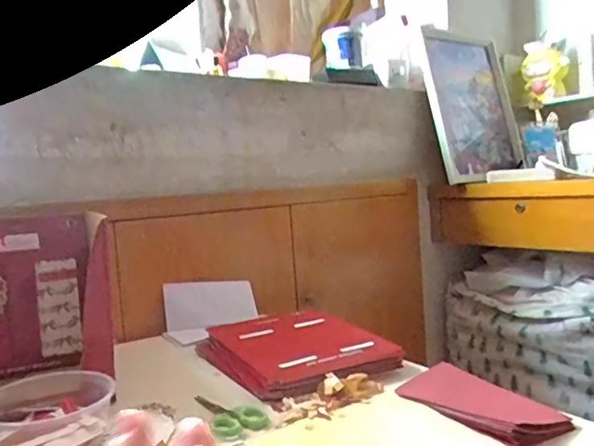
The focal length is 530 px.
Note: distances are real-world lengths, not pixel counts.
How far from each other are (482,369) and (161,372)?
95.8 cm

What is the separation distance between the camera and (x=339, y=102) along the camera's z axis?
52.74 inches

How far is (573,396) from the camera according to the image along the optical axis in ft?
4.235

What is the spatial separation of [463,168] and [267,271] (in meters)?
0.819

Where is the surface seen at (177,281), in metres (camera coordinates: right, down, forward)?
(-0.237, 0.116, 1.049)

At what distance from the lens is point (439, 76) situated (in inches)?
60.32

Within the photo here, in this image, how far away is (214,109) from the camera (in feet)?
3.688

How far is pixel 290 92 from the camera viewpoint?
1232 millimetres

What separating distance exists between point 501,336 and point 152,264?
0.927 m

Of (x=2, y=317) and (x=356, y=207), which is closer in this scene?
(x=2, y=317)

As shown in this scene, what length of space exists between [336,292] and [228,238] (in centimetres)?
36.5

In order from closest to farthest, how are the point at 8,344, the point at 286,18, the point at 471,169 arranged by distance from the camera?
the point at 8,344 < the point at 471,169 < the point at 286,18

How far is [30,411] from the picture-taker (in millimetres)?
597

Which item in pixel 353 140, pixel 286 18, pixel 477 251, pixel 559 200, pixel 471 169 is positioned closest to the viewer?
pixel 559 200

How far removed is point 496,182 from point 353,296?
18.64 inches

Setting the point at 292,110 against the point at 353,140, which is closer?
the point at 292,110

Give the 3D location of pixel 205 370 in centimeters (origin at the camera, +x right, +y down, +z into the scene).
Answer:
(-13.7, 22.1, 79.3)

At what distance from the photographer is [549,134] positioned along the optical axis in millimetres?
1480

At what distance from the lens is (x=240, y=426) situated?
59.9 cm

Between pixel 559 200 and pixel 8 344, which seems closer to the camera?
pixel 8 344

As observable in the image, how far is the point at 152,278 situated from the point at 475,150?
43.40 inches

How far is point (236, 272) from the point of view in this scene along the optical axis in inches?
45.44

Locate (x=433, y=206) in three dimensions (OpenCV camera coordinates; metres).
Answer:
(0.396, -0.048, 1.535)
